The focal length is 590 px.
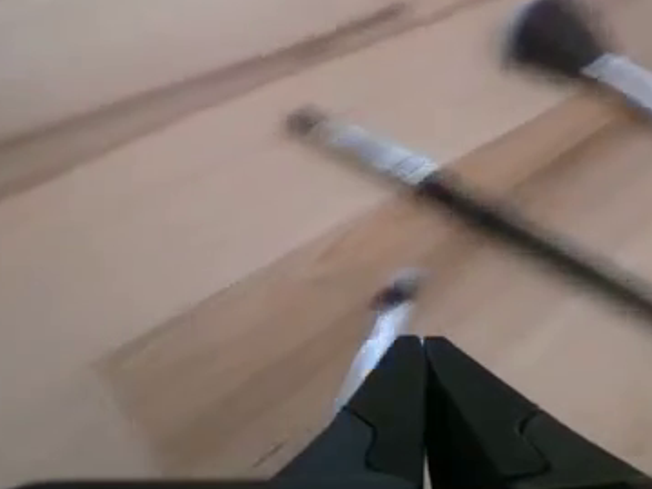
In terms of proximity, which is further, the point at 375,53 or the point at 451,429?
the point at 375,53

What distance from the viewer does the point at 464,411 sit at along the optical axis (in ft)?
0.242

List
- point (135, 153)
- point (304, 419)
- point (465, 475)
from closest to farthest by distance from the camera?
point (465, 475) → point (304, 419) → point (135, 153)

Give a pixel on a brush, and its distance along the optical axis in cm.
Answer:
(382,322), 13.4 cm

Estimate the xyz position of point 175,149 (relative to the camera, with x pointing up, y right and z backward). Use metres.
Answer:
(0.023, -0.036, -0.147)

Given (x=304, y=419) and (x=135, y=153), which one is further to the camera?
(x=135, y=153)

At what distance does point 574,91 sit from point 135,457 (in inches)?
6.16

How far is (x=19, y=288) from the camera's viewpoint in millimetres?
126

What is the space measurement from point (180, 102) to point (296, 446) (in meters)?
0.090

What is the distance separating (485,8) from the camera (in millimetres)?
188

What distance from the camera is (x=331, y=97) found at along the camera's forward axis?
16.2 centimetres

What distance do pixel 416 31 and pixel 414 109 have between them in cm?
3.0

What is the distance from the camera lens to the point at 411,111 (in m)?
0.164

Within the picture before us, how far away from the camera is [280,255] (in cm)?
13.8

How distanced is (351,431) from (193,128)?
10.3 centimetres

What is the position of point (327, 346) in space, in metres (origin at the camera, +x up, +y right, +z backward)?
(-0.023, 0.001, -0.130)

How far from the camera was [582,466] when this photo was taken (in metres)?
0.059

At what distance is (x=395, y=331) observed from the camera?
13.3 cm
